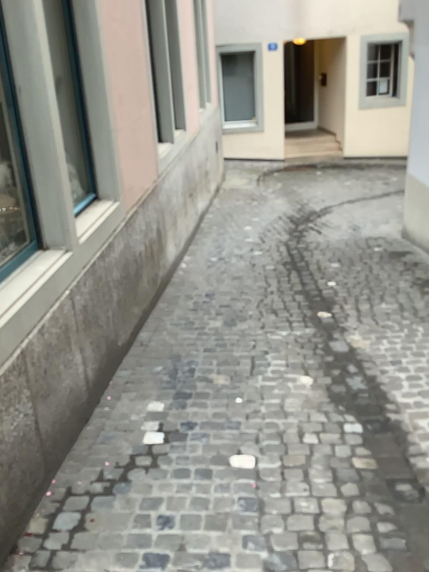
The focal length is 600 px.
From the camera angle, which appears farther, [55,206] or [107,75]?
[107,75]

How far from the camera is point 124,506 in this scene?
2.46 m

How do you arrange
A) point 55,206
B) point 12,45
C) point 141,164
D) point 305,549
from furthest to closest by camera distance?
1. point 141,164
2. point 55,206
3. point 12,45
4. point 305,549

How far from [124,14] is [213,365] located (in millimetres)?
2596

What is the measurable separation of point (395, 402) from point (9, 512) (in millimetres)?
1994

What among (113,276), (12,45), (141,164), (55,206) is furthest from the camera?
(141,164)

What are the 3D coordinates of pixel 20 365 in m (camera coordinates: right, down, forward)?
(-0.76, 0.31, 2.36)

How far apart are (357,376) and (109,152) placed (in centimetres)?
212

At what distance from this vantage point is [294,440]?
115 inches

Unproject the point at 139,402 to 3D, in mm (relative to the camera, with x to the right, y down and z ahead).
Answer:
(-418, 646, 3338)

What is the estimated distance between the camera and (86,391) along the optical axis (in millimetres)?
3242

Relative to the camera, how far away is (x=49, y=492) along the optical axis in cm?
257

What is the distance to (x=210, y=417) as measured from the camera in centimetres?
316

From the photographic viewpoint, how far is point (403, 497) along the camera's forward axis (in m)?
2.46

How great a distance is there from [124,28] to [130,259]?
168 cm

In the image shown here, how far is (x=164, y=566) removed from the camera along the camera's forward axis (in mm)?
2131

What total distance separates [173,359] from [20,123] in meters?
1.77

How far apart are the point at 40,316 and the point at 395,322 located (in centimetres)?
262

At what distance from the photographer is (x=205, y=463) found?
8.99 ft

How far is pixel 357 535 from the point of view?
88.8 inches

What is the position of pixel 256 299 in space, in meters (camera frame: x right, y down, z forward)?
(0.34, 0.11, 4.89)

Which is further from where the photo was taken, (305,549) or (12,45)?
(12,45)
